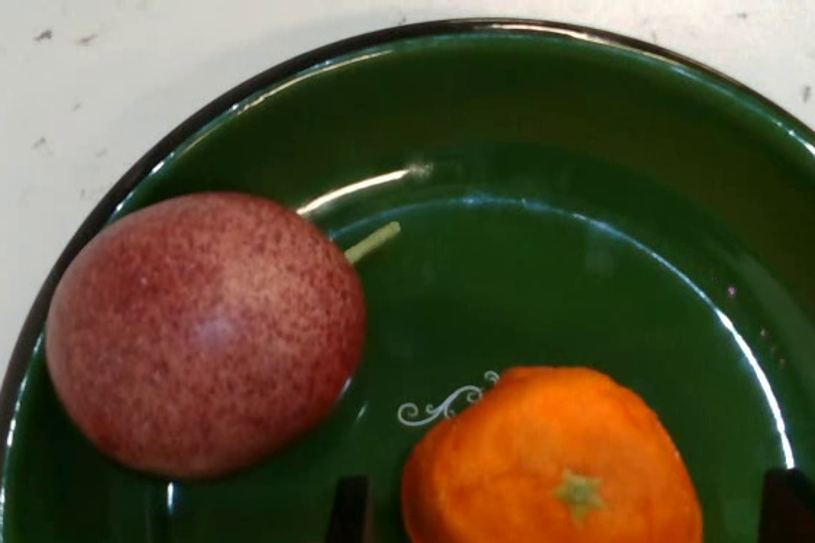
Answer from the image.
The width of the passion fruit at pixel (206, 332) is 3 in.
